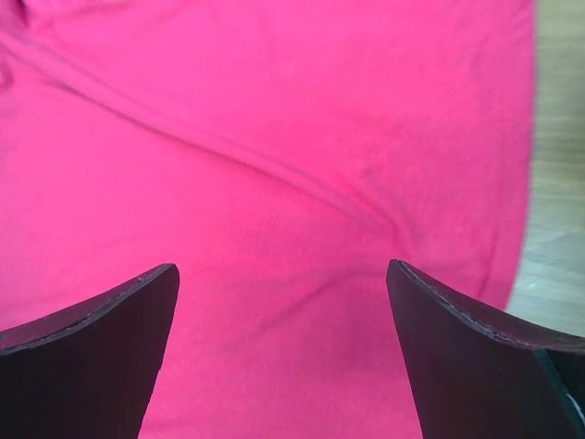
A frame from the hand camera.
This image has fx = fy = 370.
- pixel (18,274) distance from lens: 350 millimeters
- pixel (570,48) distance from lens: 230 millimeters
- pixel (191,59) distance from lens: 319 millimeters
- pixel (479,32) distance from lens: 248 millimeters
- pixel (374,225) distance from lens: 254 millimeters
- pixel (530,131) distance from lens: 231 millimeters
